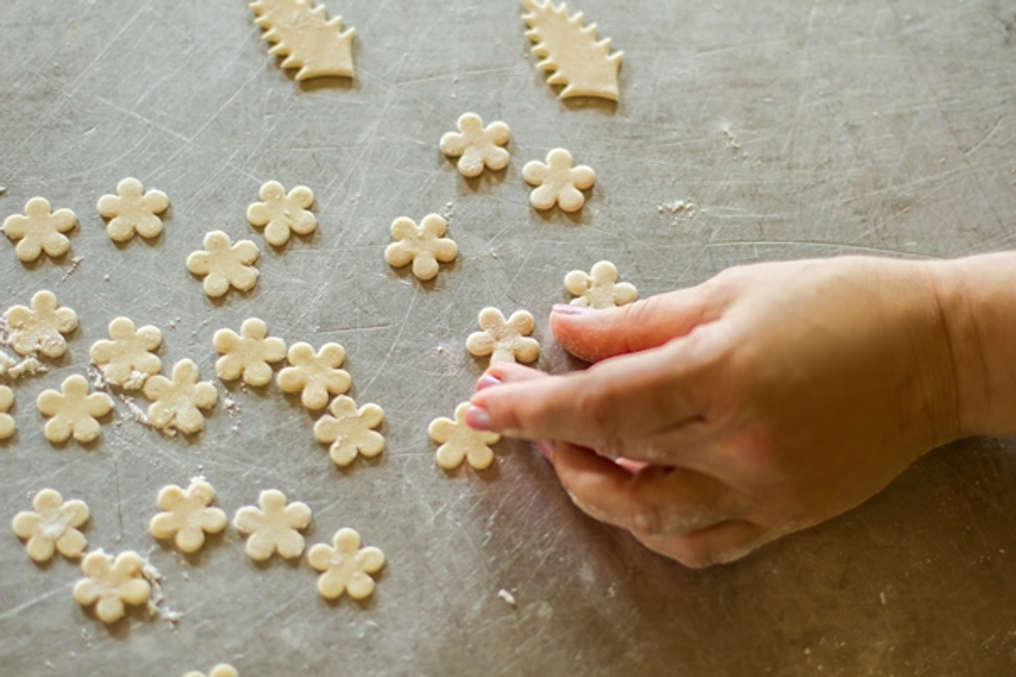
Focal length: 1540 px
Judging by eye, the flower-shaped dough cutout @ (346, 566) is 0.532 m from the camera.
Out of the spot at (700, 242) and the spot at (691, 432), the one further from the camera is the spot at (700, 242).
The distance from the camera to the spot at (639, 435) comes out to 0.485 m.
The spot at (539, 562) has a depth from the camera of 0.538 m.
